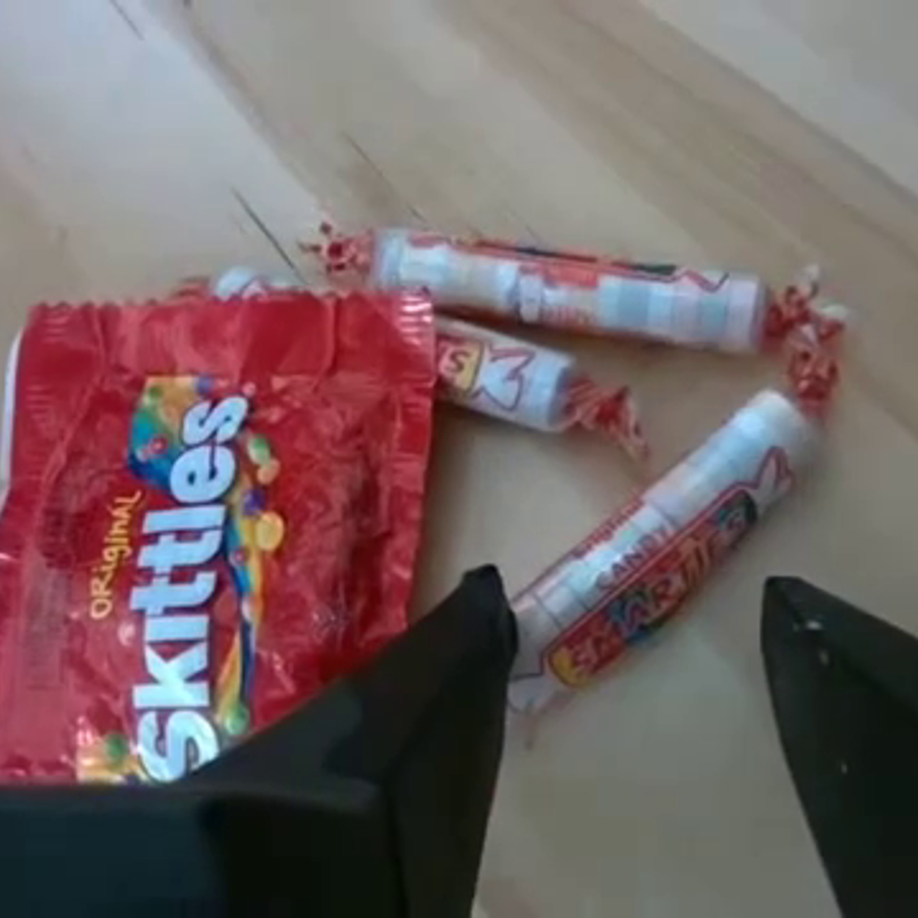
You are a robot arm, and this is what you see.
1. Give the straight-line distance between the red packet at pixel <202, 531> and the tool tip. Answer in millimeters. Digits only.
65
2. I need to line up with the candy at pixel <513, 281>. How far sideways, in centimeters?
left: 1.8
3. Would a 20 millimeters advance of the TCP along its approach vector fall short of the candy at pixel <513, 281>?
Yes
